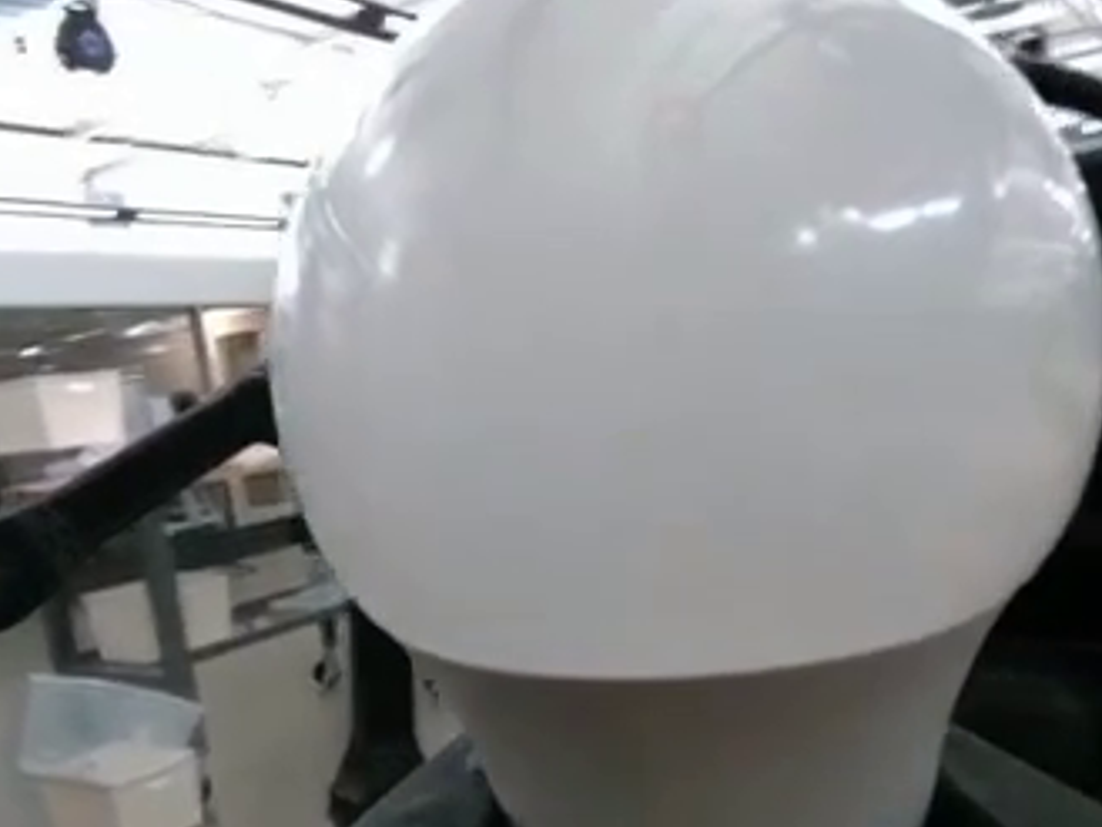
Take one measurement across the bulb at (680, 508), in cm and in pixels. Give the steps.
Physical size ≈ 4.8 cm
Endpoints: (306, 508), (1073, 508)
Apparent size = 1073 - 306 = 767 px
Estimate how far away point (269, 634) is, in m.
3.406
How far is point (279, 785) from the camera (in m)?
3.112
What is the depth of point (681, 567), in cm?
6.1
